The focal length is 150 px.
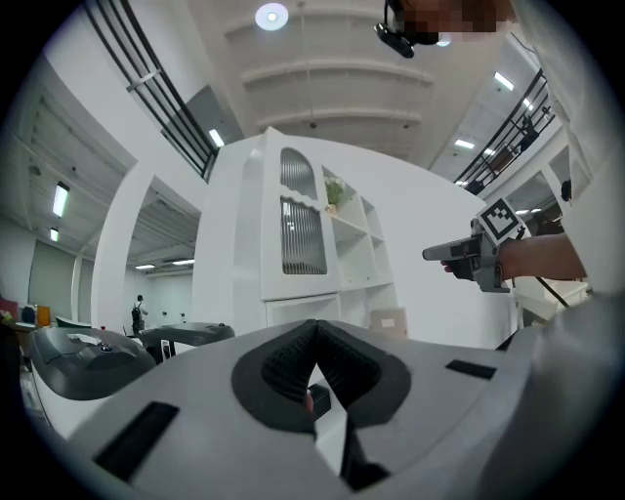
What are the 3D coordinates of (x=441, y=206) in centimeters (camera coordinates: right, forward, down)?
(141.7, 132.5, -45.8)

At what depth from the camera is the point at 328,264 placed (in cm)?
50.7

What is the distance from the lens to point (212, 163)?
1.98 meters

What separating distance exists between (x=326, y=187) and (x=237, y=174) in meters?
1.59

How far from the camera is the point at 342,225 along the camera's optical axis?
2.392 ft

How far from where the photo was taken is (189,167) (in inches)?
53.88

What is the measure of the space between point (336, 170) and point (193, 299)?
2.12m

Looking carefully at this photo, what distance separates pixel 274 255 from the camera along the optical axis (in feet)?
1.20

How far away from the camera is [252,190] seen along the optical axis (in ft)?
1.47

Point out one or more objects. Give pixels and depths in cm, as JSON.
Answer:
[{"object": "door", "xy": [303, 234], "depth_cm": 46.1}]

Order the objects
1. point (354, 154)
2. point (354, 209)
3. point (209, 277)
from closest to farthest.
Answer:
point (354, 209) → point (209, 277) → point (354, 154)

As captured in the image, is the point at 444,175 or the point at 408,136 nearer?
the point at 408,136

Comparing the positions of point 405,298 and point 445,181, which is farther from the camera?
point 445,181

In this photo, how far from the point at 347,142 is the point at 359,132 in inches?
20.56

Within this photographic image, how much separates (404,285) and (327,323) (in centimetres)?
122.3

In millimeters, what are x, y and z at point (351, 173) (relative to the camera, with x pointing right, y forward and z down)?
(402, 1528, -830)

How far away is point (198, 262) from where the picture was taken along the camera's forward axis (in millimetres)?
1390

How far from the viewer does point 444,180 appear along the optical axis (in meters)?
1.50
